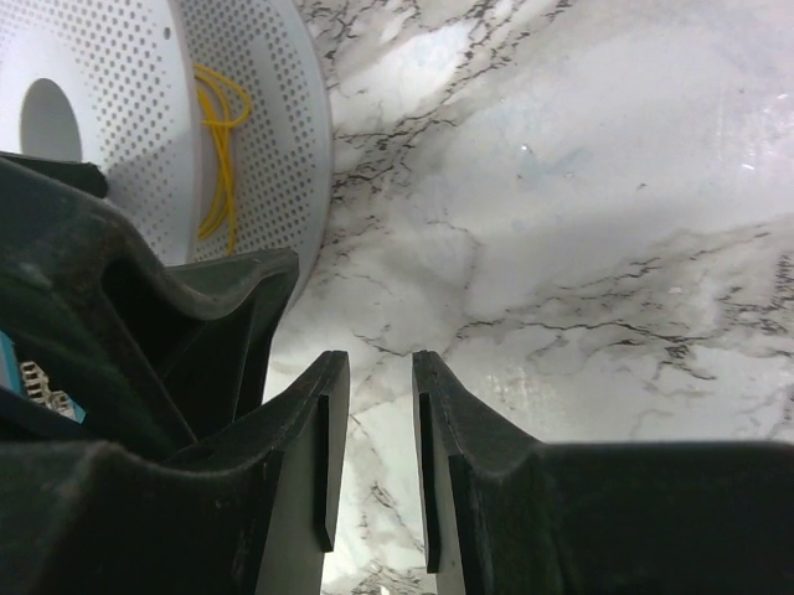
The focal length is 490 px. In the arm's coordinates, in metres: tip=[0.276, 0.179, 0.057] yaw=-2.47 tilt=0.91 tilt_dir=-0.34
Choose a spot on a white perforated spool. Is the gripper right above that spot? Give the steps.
White perforated spool: pixel (254, 42)
Going straight down, the gripper lands at: (449, 337)
Gap right in the image: about -0.093 m
Gap up in the image: about 0.124 m
Image right, in the arm's axes = (cos(yaw), sin(yaw)) = (cos(-2.47), sin(-2.47)) = (-0.783, -0.622)
Image up, in the arm's axes = (-sin(yaw), cos(yaw)) = (0.622, -0.783)
Move = gap right * image right + gap up * image up = -0.093 * (-0.783, -0.622) + 0.124 * (0.622, -0.783) = (0.150, -0.039) m
Target = tip + move = (0.276, 0.179) + (0.150, -0.039) = (0.426, 0.140) m
Distance to move = sqrt(0.150^2 + (-0.039)^2) = 0.155 m
Lined up (within 0.02 m)? 0.155 >= 0.02, so no
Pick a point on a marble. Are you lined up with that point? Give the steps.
Marble: pixel (563, 207)
Going straight down, the gripper lands at: (449, 337)
Gap right in the image: about 0.042 m
Gap up in the image: about 0.046 m
Image right, in the arm's axes = (cos(yaw), sin(yaw)) = (cos(-2.47), sin(-2.47)) = (-0.783, -0.622)
Image up, in the arm's axes = (-sin(yaw), cos(yaw)) = (0.622, -0.783)
Move = gap right * image right + gap up * image up = 0.042 * (-0.783, -0.622) + 0.046 * (0.622, -0.783) = (-0.004, -0.062) m
Target = tip + move = (0.276, 0.179) + (-0.004, -0.062) = (0.272, 0.117) m
Distance to move = sqrt((-0.004)^2 + (-0.062)^2) = 0.062 m
Lined up (within 0.02 m)? 0.062 >= 0.02, so no
